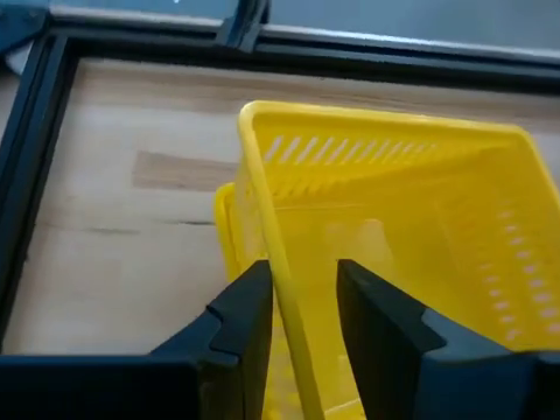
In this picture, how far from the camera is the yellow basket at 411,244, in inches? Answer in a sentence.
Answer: The z-distance from the camera to the yellow basket at 411,244 is 8.4 in.
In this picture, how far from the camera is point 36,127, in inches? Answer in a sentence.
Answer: The z-distance from the camera to point 36,127 is 8.6 in.
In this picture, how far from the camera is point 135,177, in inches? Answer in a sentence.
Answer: The z-distance from the camera to point 135,177 is 9.0 in.
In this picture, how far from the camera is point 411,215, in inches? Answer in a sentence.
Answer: The z-distance from the camera to point 411,215 is 8.6 in.
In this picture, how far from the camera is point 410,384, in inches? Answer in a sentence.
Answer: The z-distance from the camera to point 410,384 is 2.5 in.
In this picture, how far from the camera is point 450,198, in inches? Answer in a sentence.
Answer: The z-distance from the camera to point 450,198 is 8.5 in.
